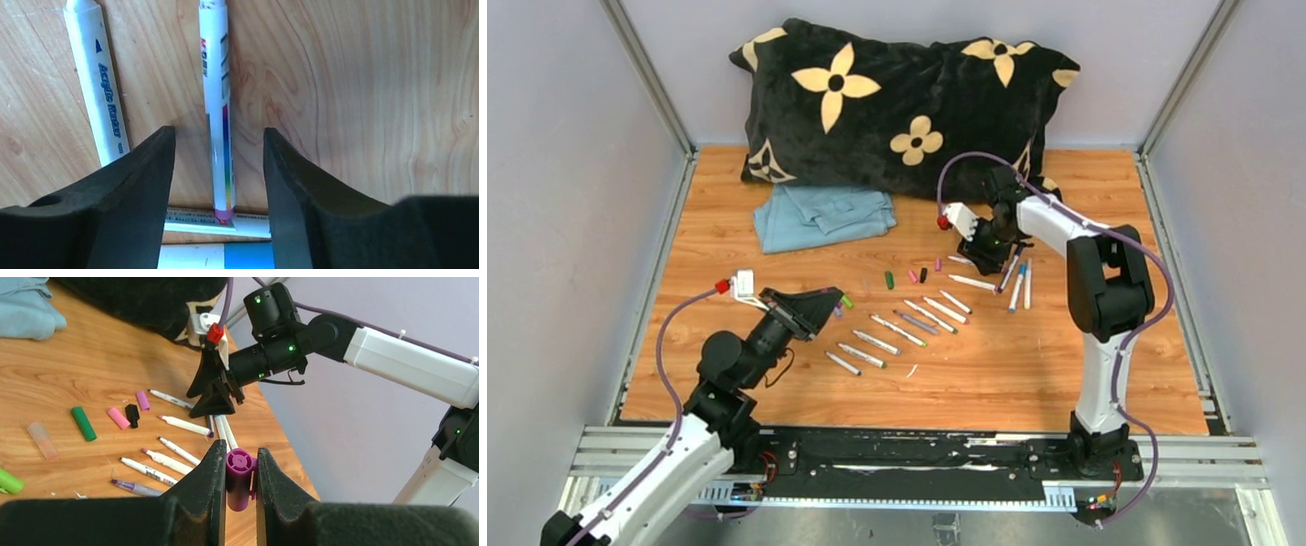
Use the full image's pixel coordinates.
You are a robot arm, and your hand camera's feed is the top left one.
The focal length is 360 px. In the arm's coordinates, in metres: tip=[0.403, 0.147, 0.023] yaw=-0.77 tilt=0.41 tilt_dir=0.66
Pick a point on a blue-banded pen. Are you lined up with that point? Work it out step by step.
Blue-banded pen: pixel (236, 256)
Where the gripper would land: (218, 136)
Offset right in the picture ~ 0.009 m
Offset up in the picture ~ -0.074 m
Picture right, in the arm's axes = (cos(yaw), sin(yaw)) = (cos(-0.77), sin(-0.77)) = (0.718, -0.696)
Picture up, in the arm's axes = (-sin(yaw), cos(yaw)) = (0.696, 0.718)
Move = offset right * picture right + offset up * picture up = 0.009 * (0.718, -0.696) + (-0.074) * (0.696, 0.718) = (-0.045, -0.059) m
New position = tip + move = (0.403, 0.147) + (-0.045, -0.059) = (0.358, 0.088) m
Distance to move = sqrt((-0.045)**2 + (-0.059)**2) = 0.074 m
Lined up (within 0.02 m)? 0.074 >= 0.02, so no
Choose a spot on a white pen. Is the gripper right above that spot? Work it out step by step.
White pen: pixel (211, 10)
Where the gripper would land: (218, 136)
Offset right in the picture ~ -0.001 m
Offset up in the picture ~ 0.053 m
Picture right, in the arm's axes = (cos(yaw), sin(yaw)) = (cos(-0.77), sin(-0.77)) = (0.718, -0.696)
Picture up, in the arm's axes = (-sin(yaw), cos(yaw)) = (0.696, 0.718)
Move = offset right * picture right + offset up * picture up = -0.001 * (0.718, -0.696) + 0.053 * (0.696, 0.718) = (0.036, 0.039) m
New position = tip + move = (0.403, 0.147) + (0.036, 0.039) = (0.439, 0.186) m
Distance to move = sqrt(0.036**2 + 0.039**2) = 0.053 m
Lined up (within 0.02 m)? 0.053 >= 0.02, so no
